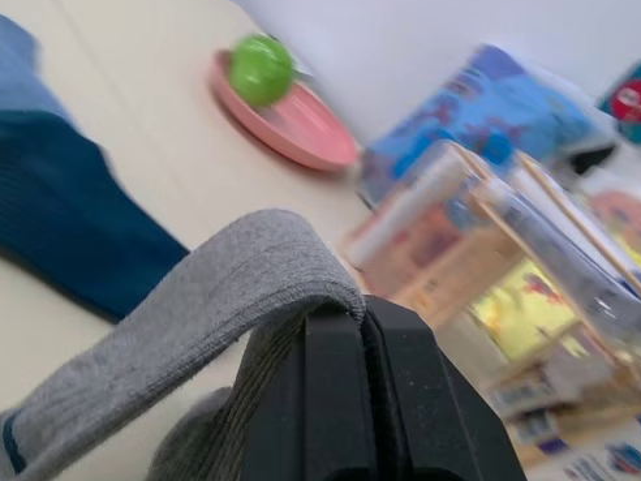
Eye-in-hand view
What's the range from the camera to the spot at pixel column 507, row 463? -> 0.061 m
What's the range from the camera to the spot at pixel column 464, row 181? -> 0.407 m
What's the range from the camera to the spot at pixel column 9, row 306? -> 0.222 m
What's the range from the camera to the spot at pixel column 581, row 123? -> 0.566 m
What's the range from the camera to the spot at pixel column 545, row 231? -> 0.351 m
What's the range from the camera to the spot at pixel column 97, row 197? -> 0.276 m
